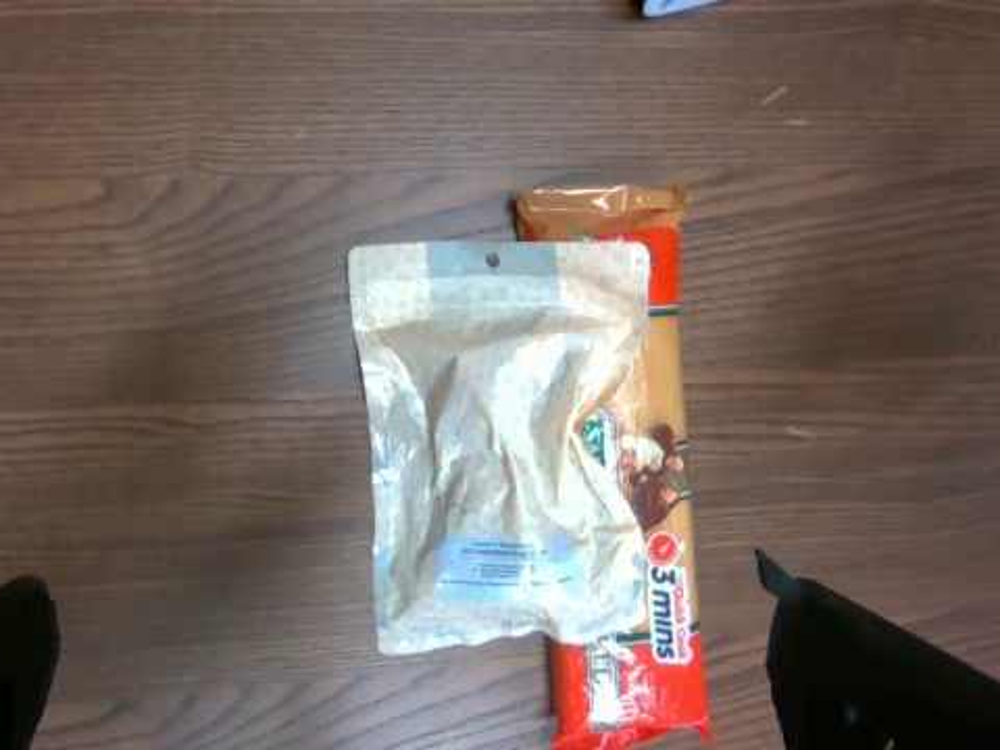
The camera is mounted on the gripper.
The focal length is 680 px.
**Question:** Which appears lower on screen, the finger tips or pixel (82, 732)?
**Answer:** Pixel (82, 732) is lower in the photo.

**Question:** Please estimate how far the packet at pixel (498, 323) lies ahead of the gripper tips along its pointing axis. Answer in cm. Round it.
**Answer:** 28 centimetres ahead.

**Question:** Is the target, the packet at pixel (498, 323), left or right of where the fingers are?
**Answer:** From what I can see, right.

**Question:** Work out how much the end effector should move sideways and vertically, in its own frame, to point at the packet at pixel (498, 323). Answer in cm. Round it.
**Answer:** You'd move 5 centimetres to the right and 7 centimetres down.

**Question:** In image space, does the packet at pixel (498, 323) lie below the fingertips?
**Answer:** No.

